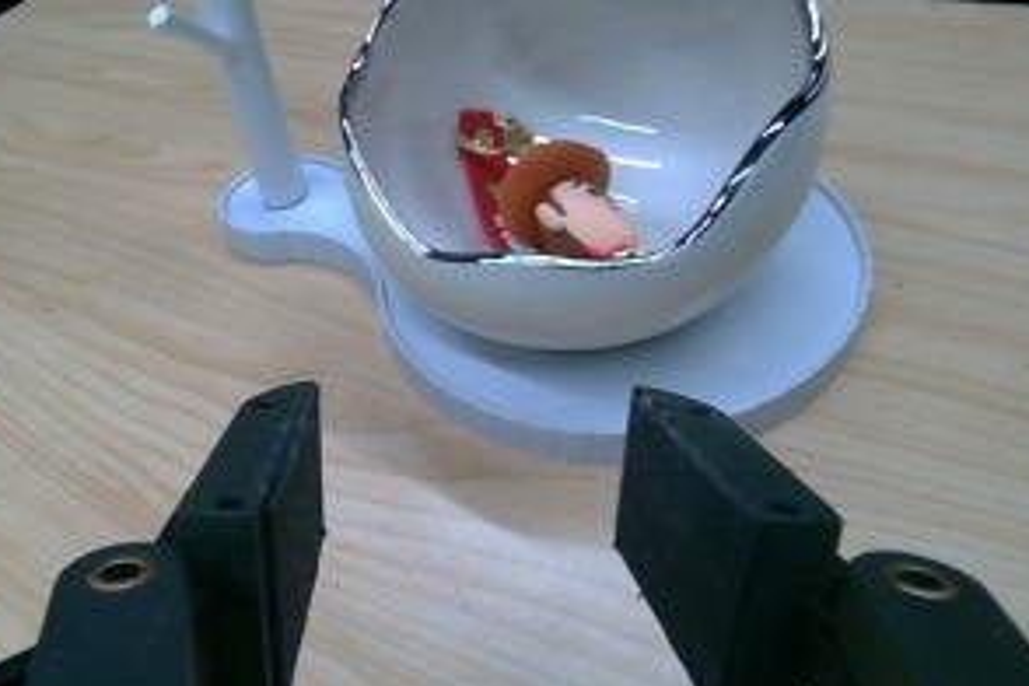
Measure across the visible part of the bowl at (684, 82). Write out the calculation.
Physical size ≈ 12.1 cm
Edges: (344, 175), (813, 175)
Apparent size = 813 − 344 = 469 px
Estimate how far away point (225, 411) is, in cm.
27.4
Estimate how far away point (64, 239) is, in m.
0.364
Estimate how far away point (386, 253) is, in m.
0.219
